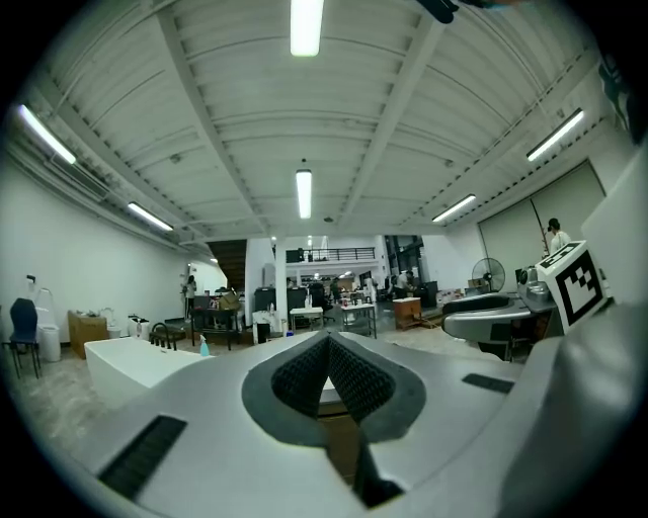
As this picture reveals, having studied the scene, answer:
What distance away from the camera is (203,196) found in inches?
89.25

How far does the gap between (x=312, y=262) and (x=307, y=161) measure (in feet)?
12.205

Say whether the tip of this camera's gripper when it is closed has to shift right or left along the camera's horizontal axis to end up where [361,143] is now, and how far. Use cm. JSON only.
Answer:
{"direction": "right", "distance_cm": 44.6}

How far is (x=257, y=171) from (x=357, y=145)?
1.459 m

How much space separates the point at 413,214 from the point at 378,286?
2766 millimetres

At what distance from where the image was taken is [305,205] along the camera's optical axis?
96.34 inches

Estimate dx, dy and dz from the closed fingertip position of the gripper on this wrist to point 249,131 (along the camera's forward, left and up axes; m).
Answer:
(1.218, 0.868, 1.478)

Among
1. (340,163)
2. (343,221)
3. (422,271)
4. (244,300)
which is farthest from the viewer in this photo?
(422,271)

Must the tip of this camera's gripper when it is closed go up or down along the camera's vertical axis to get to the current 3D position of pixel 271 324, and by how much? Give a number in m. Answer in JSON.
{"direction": "down", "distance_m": 1.330}

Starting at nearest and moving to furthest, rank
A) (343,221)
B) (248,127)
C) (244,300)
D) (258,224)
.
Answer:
(248,127)
(258,224)
(343,221)
(244,300)

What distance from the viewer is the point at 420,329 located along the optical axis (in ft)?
10.571

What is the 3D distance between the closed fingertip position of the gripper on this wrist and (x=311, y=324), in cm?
392.6

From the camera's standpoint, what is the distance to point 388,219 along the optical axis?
12.778 feet

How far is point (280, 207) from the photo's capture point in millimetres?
3062

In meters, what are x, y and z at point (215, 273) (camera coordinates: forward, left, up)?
(4.876, 4.052, -0.614)

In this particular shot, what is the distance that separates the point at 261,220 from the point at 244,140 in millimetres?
1967

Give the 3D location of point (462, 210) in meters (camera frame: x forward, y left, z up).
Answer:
(3.385, -3.854, 1.306)

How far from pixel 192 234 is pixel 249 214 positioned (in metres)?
2.328

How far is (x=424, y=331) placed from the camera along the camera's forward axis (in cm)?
301.4

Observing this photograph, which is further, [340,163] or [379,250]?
[379,250]

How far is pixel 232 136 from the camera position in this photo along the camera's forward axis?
4.380 ft

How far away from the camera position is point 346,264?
5.303 m

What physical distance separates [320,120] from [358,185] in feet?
3.779

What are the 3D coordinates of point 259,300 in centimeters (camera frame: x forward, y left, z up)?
(358.5, 166.0, -110.9)

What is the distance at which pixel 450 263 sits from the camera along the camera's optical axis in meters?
4.299

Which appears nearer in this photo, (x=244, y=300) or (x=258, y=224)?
(x=258, y=224)
